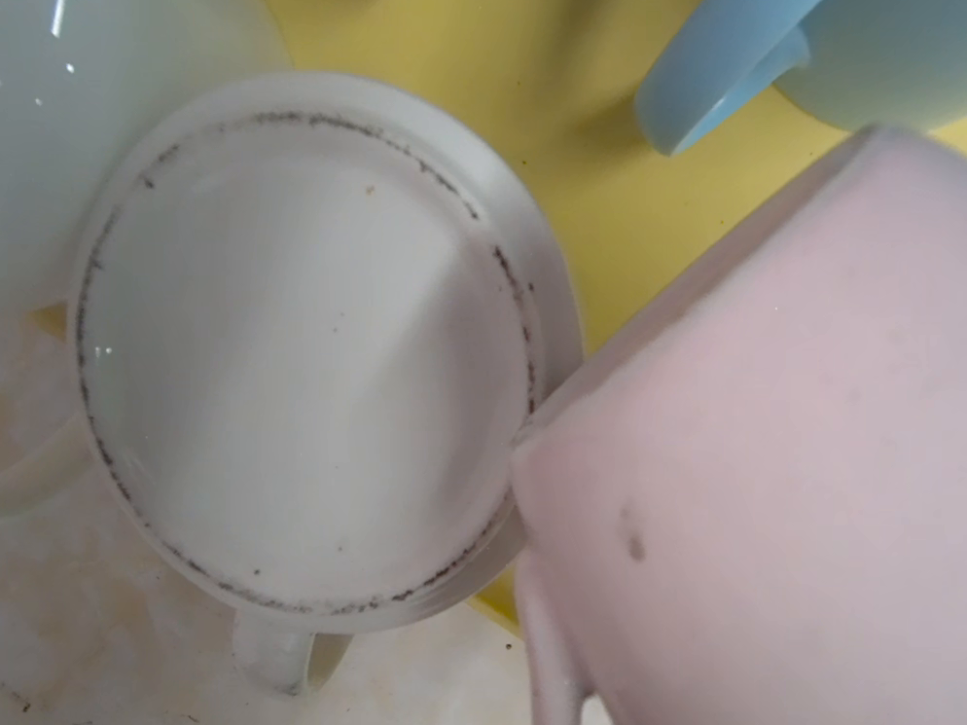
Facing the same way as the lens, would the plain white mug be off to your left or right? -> Left.
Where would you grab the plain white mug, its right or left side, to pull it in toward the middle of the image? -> Right.
